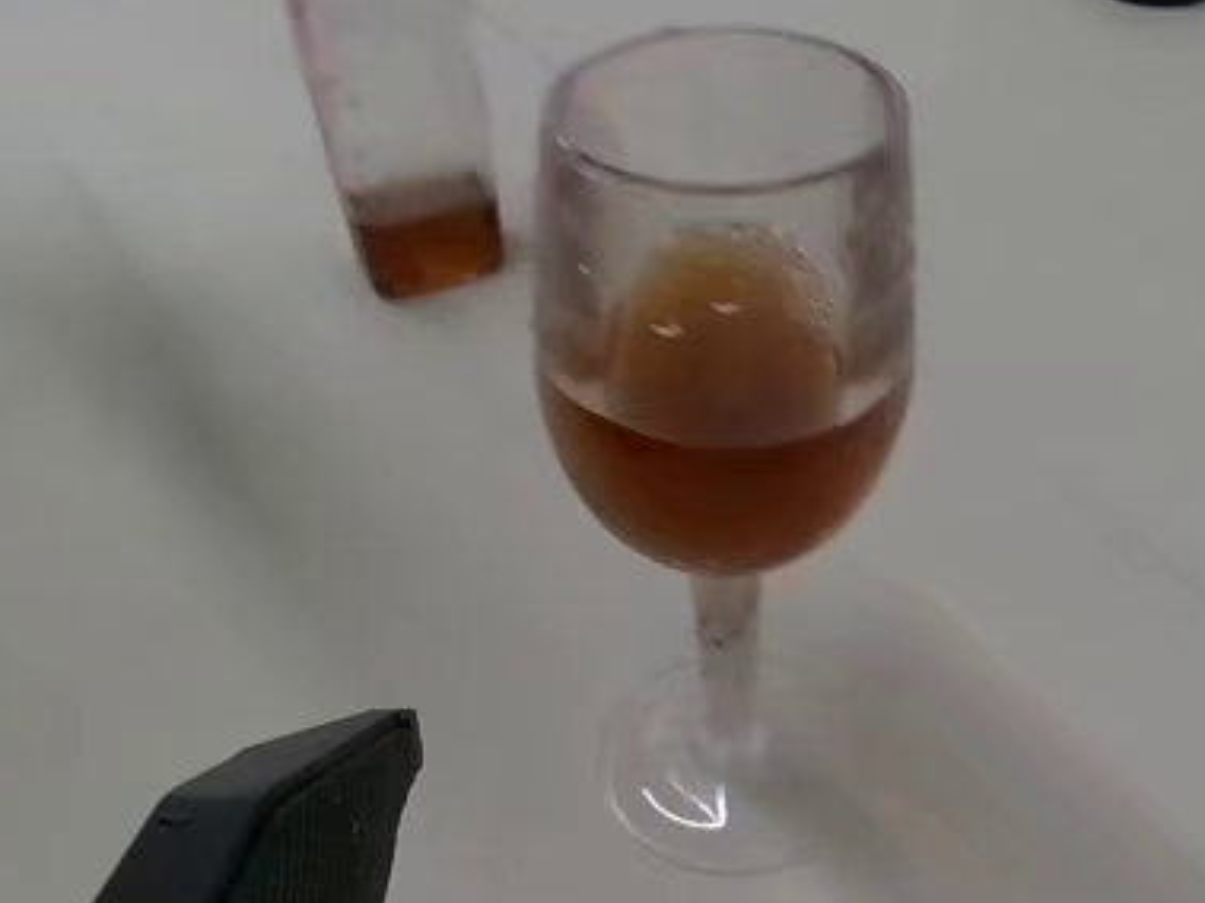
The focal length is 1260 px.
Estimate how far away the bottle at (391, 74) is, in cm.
42.8
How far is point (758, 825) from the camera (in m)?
0.322
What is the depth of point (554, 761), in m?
0.334
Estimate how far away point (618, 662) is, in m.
0.356
